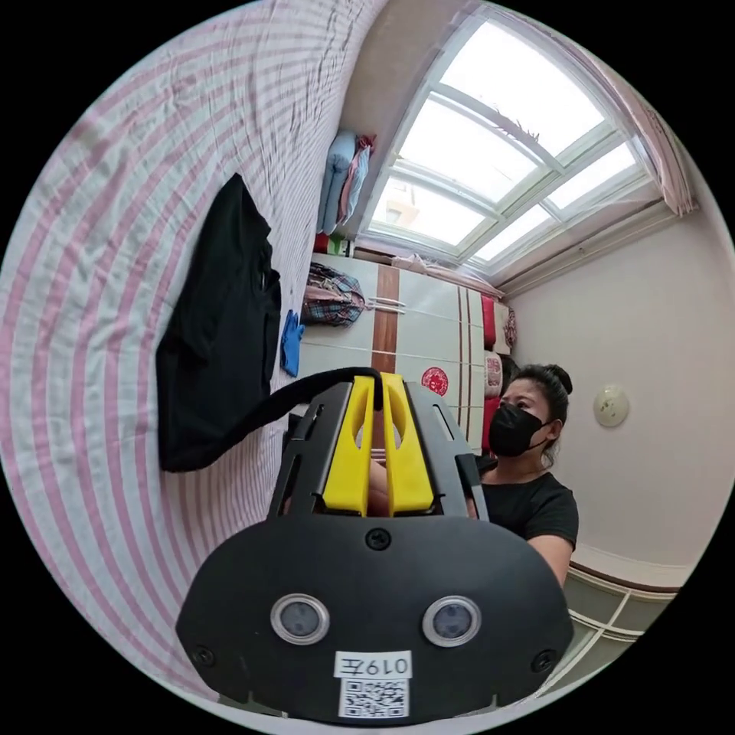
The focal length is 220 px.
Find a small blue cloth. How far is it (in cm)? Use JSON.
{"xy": [292, 330], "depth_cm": 83.0}
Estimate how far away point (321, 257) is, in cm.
182.0
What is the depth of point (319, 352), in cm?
174.5
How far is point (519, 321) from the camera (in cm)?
232.2
